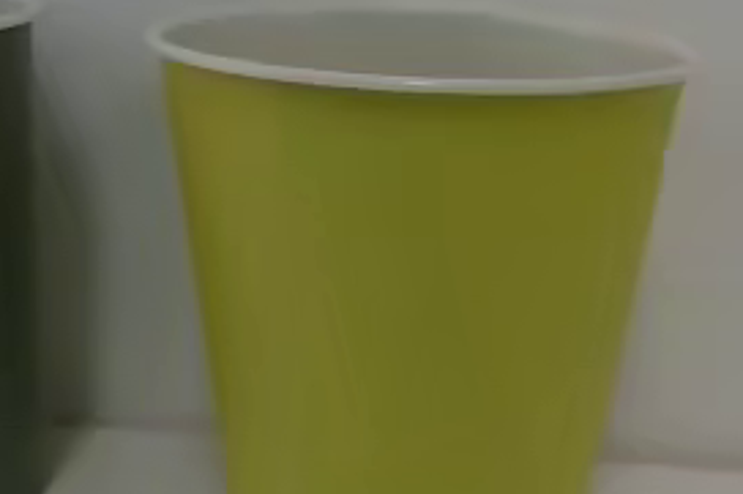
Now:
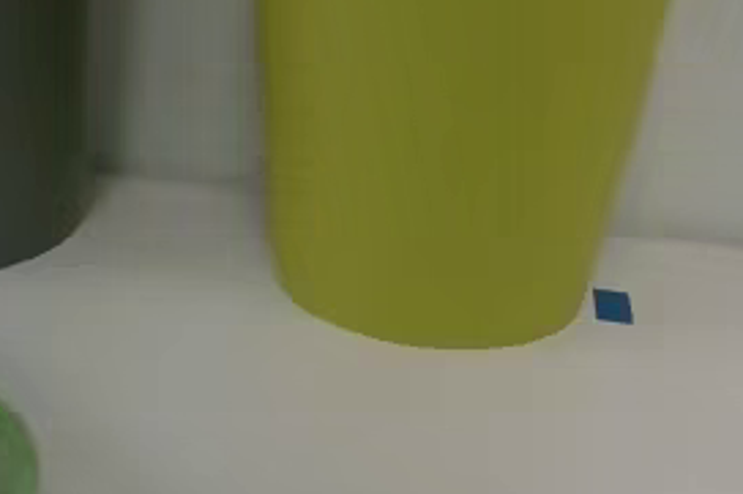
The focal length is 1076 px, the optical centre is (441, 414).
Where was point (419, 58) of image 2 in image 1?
[360, 368]
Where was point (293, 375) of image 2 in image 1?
out of view
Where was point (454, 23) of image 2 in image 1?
[395, 334]
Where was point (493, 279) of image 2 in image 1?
out of view
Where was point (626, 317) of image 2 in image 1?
out of view
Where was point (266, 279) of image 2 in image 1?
out of view
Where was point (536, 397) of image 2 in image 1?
out of view
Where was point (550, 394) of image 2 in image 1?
out of view
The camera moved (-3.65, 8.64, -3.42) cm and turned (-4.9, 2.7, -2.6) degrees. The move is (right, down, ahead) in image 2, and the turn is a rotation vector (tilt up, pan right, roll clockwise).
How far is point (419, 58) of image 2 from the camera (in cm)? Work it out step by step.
Same point in image 1: (360, 368)
Lens distortion: small
With the camera's turn undone = (360, 368) rotated by (4.9, -2.7, 2.6) degrees = (312, 270)
Disparity in y = 270 - 58 = 212 px
Pixels from centre = 270 - 414 = -144 px
Depth = (focal length × move down - pixels from centre × move ahead) / disparity = (1076 × 8.64 - (-144) × (-3.42)) / 212 = (9296.64 - 492.48) / 212 = 8804.16 / 212 = 41.5 cm
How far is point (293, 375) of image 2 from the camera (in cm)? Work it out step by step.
Same point in image 1: out of view, so can't triangulate
Estimated depth ≈ 45.1 cm
